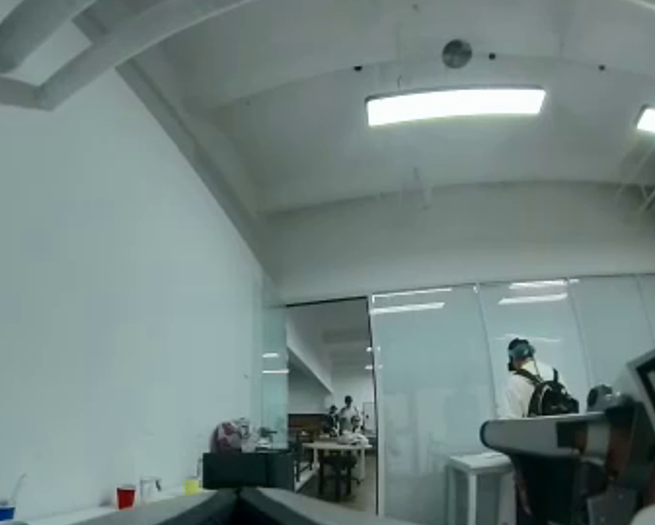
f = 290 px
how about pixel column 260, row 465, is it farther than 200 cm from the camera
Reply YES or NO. NO
